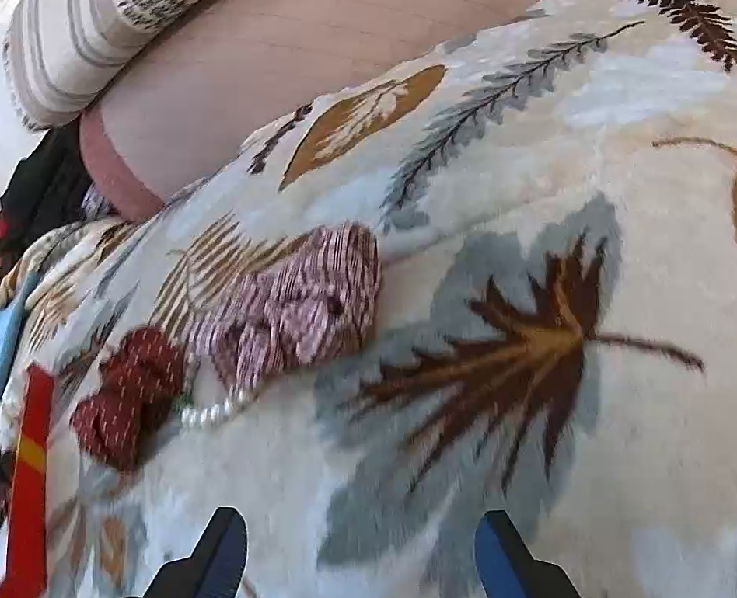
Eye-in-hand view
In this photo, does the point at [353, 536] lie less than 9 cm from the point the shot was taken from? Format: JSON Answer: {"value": false}
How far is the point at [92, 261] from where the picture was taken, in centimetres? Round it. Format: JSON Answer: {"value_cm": 58}
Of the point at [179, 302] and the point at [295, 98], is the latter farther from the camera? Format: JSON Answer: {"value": true}
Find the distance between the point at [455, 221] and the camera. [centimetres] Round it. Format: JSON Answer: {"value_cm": 23}
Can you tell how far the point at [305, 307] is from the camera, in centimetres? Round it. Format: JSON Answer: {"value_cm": 20}
